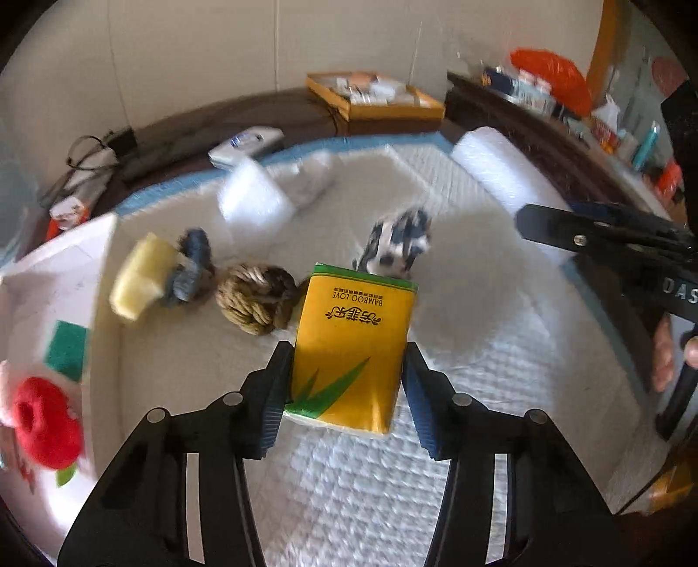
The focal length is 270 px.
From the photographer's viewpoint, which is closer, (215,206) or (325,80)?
(215,206)

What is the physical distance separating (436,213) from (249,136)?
0.249 metres

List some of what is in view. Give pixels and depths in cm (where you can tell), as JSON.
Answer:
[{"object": "blue-grey rolled sock", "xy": [191, 270], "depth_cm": 13.8}, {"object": "brown knotted rope ball", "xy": [258, 301]}, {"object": "green scouring square", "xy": [65, 353]}, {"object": "red knitted ring", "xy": [46, 421]}, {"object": "pale yellow sponge block", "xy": [139, 284], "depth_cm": 12.4}, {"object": "white open box", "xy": [102, 305]}]

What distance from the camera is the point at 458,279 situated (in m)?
0.204

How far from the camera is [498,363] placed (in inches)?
6.46

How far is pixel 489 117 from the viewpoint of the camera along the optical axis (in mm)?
559

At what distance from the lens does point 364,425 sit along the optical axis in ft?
0.308

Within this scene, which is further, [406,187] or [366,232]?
[406,187]

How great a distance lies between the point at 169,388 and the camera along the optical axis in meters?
0.136

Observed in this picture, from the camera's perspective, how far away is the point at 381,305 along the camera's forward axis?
0.376 feet

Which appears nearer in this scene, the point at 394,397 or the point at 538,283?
the point at 394,397

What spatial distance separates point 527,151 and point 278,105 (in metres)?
0.591

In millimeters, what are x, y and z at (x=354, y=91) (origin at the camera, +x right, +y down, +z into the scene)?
(17, -384, 431)

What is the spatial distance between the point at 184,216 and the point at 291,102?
0.361 m

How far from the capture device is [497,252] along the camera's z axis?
228 millimetres

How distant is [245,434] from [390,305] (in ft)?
0.253

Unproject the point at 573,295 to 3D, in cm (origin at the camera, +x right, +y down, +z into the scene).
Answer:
(24.0, 1.0, 20.7)

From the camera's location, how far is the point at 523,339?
0.575 feet
